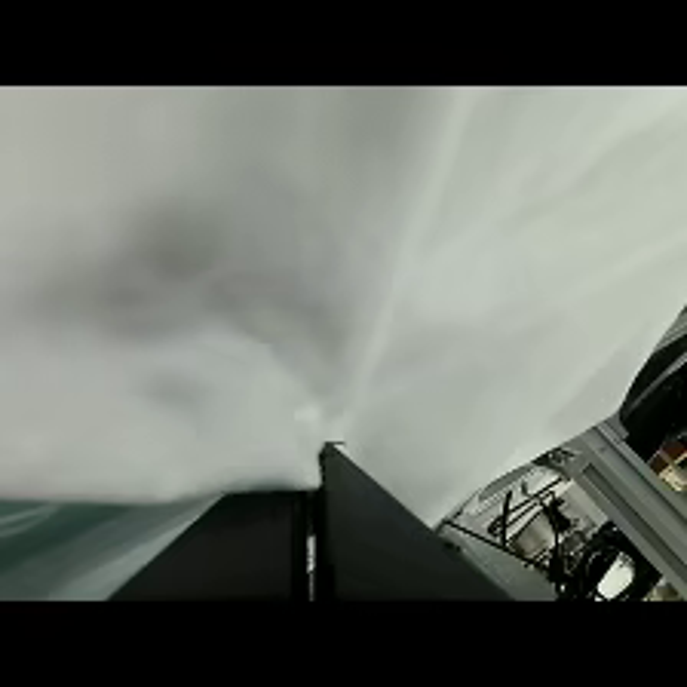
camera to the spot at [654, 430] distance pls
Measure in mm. Approx. 511 millimetres
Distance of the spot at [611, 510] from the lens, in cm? Approx. 32.2 centimetres
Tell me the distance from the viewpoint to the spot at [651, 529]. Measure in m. Approx. 0.312 metres
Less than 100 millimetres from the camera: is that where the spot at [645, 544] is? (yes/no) No
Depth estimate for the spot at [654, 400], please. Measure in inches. Approx. 20.3 inches
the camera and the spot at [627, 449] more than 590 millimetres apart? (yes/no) No
